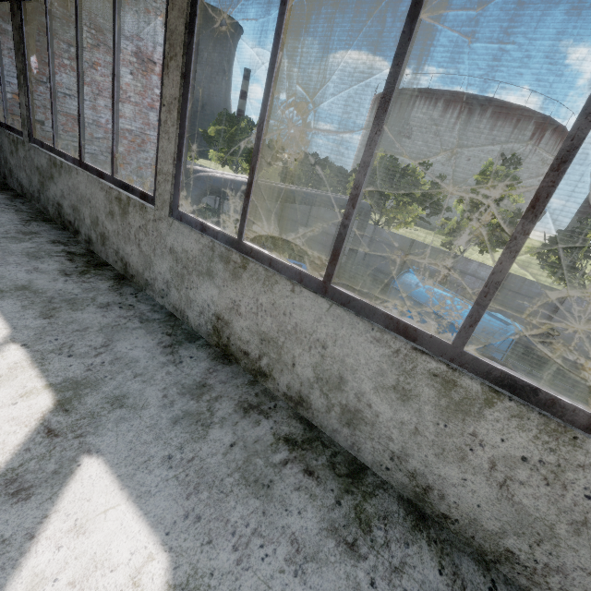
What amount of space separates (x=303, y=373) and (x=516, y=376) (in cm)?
108

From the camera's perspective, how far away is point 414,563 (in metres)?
1.30

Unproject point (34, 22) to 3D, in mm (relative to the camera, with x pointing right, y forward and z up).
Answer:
(-5018, 5684, 5248)

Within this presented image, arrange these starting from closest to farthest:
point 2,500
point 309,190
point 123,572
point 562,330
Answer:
point 123,572 → point 2,500 → point 309,190 → point 562,330

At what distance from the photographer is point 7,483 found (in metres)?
1.18

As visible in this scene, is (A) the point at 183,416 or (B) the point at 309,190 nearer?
(A) the point at 183,416

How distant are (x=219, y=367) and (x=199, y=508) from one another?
937 mm

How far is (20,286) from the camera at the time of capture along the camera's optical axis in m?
2.38

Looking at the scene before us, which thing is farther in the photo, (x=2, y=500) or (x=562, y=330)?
(x=562, y=330)

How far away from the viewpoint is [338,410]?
174cm

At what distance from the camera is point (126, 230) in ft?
9.21

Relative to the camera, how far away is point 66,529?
3.62 ft

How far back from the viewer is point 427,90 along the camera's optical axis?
7119cm

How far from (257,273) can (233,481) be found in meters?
1.15

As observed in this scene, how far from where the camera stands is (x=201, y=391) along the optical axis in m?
1.87

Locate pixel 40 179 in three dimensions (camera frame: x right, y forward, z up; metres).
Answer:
(-3.35, 3.88, 1.52)

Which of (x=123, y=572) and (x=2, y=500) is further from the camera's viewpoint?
(x=2, y=500)

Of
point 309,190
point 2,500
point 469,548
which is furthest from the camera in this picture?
point 309,190

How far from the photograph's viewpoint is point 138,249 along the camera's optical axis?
9.00 feet

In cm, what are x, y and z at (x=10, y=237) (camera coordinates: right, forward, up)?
(-298, 309, 60)

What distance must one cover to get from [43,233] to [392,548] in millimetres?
4349

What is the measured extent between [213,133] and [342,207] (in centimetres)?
2201

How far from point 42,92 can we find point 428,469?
9.13m
